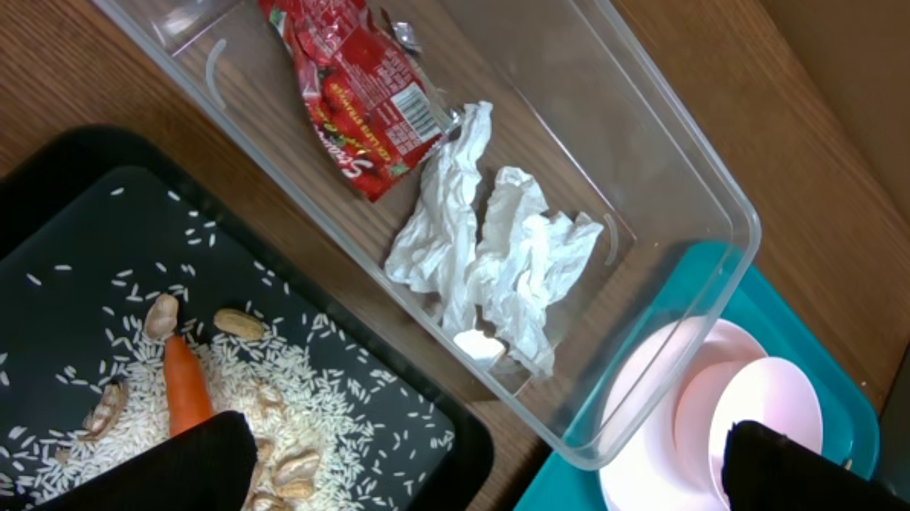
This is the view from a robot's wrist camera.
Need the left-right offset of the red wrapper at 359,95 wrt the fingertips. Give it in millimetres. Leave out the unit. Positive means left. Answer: 74
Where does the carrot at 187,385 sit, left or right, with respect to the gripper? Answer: left
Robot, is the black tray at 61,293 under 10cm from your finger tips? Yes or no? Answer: no
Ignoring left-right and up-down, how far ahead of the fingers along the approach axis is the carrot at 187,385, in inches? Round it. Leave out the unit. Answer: 5
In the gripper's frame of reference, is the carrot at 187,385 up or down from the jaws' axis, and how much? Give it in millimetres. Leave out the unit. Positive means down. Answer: 90
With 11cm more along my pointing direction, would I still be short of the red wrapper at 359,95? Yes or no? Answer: yes
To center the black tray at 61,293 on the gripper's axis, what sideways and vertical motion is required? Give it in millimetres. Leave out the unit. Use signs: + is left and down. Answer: (212, 48)
